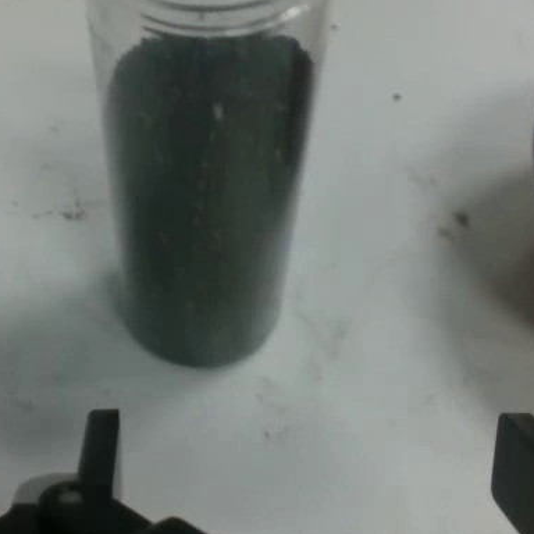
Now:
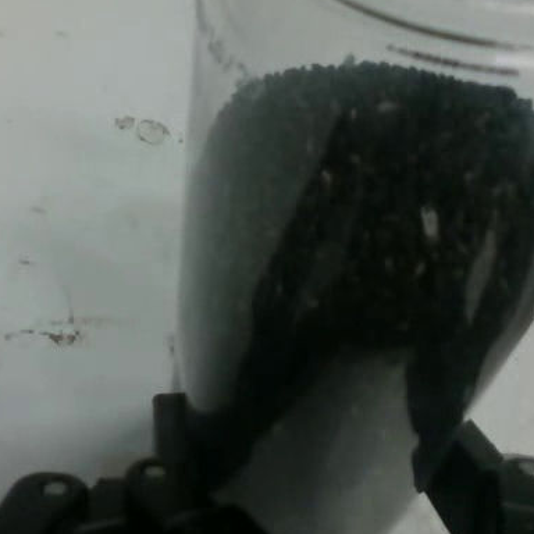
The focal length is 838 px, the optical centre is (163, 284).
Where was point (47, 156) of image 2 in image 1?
[60, 90]
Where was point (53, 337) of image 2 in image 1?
[66, 215]
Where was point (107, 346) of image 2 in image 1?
[103, 221]
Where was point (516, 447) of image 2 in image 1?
[379, 276]
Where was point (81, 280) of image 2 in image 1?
[85, 177]
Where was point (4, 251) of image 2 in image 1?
[31, 159]
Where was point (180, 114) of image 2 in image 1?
hidden
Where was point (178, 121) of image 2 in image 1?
hidden
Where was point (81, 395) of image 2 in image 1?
[85, 253]
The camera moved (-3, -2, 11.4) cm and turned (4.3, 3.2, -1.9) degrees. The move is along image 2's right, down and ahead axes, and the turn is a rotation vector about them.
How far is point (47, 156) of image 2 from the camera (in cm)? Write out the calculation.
In image 1: (60, 90)
Lens distortion: small
Corrected for the turn = (60, 90) rotated by (-4.3, -3.2, 1.9) degrees = (19, 150)
Shift in x = 19 − 47 = -28 px
Pixels from centre = 19 − 163 = -144 px
Depth = (focal length × move right − pixels from centre × move ahead) / shift = (838 × (-3) − (-144) × 11.4) / (-28) = (-2514 − (-1641.6)) / (-28) = -872.4 / (-28) = 31.2 cm
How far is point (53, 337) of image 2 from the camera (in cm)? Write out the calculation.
In image 1: (66, 215)
Lens distortion: small
Corrected for the turn = (66, 215) rotated by (-4.3, -3.2, 1.9) degrees = (20, 274)
Shift in y = 274 − 337 = -63 px
Pixels from centre = 274 − 284 = -10 px
Depth = (focal length × move down − pixels from centre × move ahead) / shift = (838 × (-2) − (-10) × 11.4) / (-63) = (-1676 − (-114)) / (-63) = -1562 / (-63) = 24.8 cm
